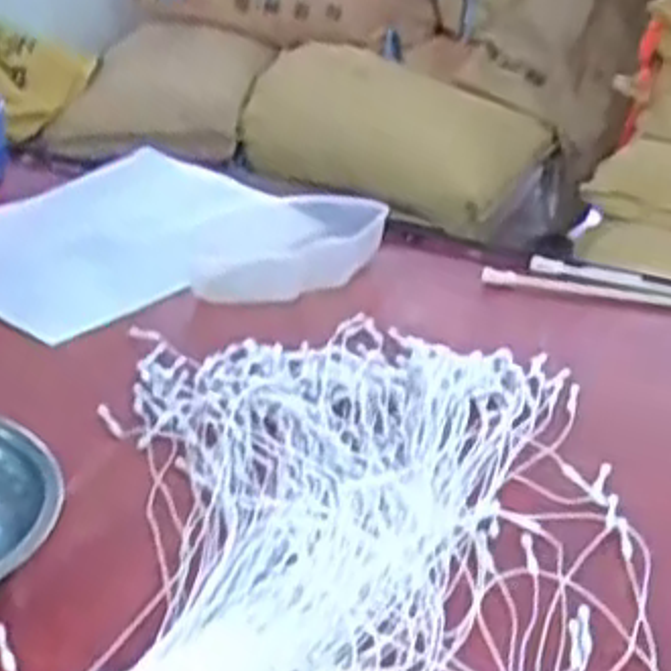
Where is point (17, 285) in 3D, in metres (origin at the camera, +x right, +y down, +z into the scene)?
(-0.240, -0.038, 0.910)

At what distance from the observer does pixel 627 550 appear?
62.0 cm

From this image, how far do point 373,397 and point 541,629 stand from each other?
0.20 meters

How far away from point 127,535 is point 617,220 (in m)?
2.17

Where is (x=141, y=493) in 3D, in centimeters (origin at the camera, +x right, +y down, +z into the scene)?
(-10.1, 8.2, 63.0)

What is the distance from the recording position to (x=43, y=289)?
0.91 metres

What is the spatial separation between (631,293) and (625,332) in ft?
0.17

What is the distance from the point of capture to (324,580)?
0.55 m

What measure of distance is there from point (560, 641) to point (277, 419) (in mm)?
211

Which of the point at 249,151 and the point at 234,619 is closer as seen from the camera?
the point at 234,619

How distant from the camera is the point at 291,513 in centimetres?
60.0

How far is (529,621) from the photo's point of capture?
0.56m

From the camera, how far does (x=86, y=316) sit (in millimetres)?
911

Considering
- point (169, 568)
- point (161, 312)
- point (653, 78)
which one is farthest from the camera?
point (653, 78)

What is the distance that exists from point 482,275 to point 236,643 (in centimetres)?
46.5

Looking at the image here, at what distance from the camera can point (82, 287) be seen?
89.9cm

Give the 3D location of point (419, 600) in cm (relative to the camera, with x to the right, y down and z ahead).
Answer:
(3.8, 12.1, 55.7)

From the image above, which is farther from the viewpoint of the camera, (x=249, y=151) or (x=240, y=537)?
(x=249, y=151)

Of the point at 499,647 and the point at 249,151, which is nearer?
the point at 499,647

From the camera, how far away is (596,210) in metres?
2.63

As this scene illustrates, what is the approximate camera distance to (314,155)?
2662mm

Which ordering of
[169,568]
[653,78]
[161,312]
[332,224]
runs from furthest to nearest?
[653,78], [332,224], [161,312], [169,568]

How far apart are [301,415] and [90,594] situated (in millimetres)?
162
